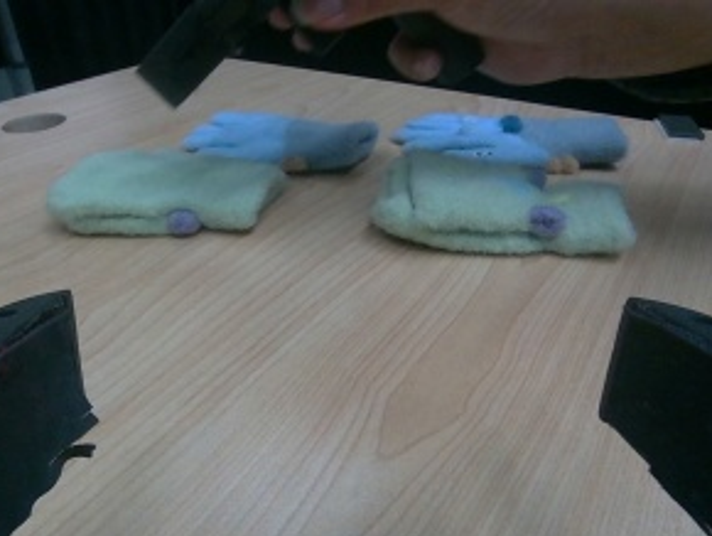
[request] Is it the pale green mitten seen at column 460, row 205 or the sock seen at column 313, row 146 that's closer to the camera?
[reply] pale green mitten
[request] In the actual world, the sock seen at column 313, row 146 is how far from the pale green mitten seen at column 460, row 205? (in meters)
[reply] 0.117
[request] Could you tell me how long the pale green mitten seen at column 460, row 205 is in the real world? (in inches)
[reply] 4.4
